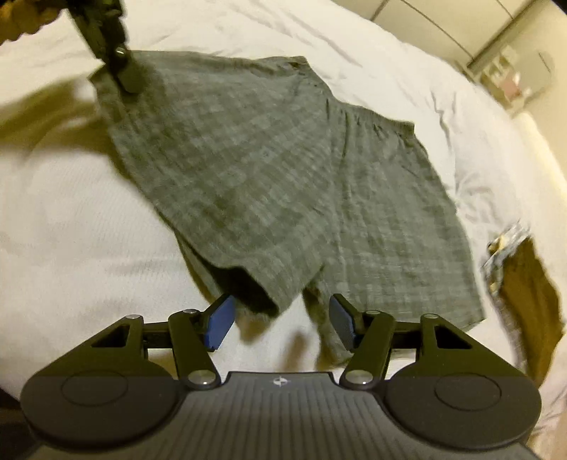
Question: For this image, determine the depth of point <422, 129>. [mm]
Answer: 466 mm

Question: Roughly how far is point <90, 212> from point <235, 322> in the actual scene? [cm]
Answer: 13.2 cm

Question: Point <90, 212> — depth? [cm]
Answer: 15.0 cm

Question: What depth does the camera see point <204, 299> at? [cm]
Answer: 16.4 cm

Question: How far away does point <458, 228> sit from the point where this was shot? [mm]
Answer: 322 mm

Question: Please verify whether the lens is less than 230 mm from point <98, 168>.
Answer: yes

